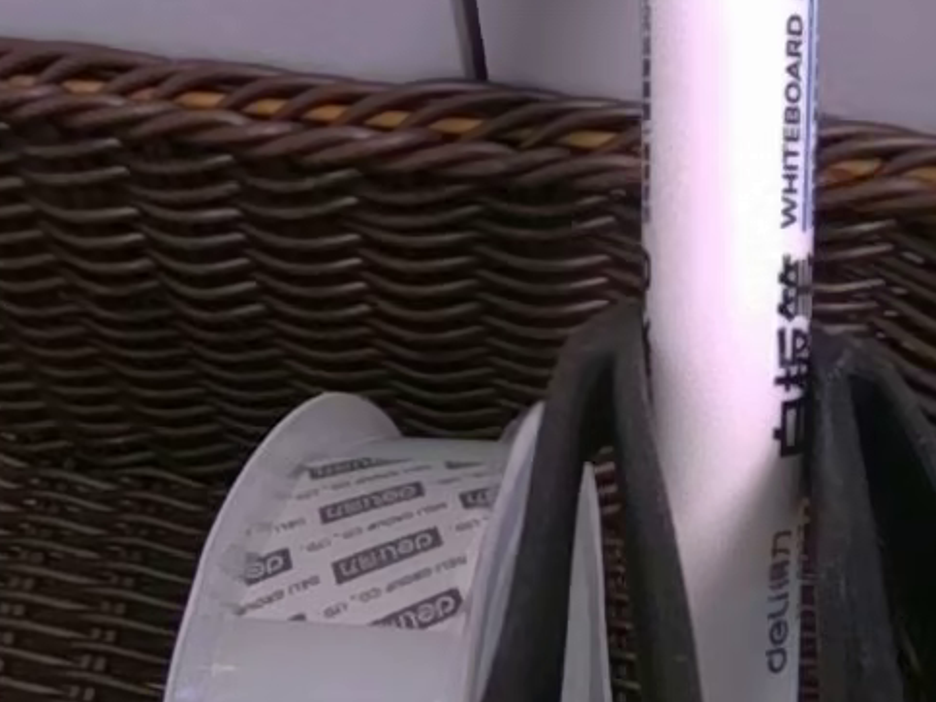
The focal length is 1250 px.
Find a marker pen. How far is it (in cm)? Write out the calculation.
Location: (735, 72)
Endpoints: (646, 319), (811, 319)
Apparent span = 811 - 646 = 165 px
True span ≈ 1.5 cm
Depth = focal length · true span / apparent span = 1250 · 1.5 / 165 = 11.4 cm
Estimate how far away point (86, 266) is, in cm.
22.9
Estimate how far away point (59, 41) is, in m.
0.208
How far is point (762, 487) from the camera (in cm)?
12.0
